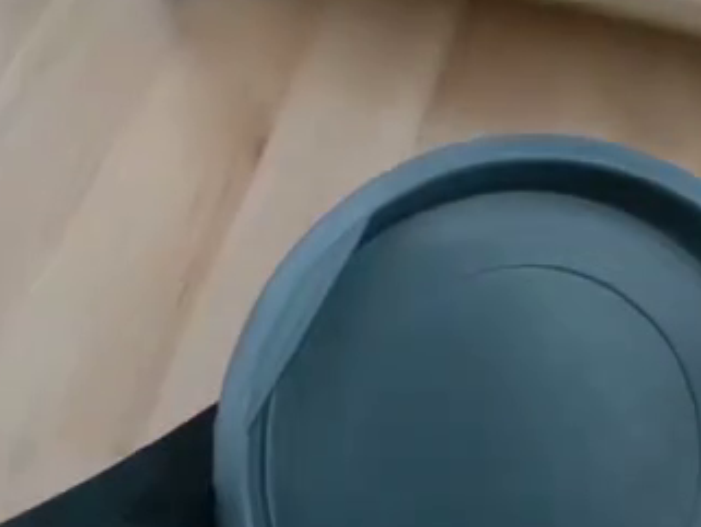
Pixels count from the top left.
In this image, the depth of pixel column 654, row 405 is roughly 7.9 cm.
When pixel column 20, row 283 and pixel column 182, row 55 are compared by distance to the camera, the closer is pixel column 20, row 283.
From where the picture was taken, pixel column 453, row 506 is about 7.9 cm away.
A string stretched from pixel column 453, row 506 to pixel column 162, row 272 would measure 15.6 cm.
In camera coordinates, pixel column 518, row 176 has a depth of 8.3 cm.
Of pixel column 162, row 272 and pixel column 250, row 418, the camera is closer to pixel column 250, row 418.
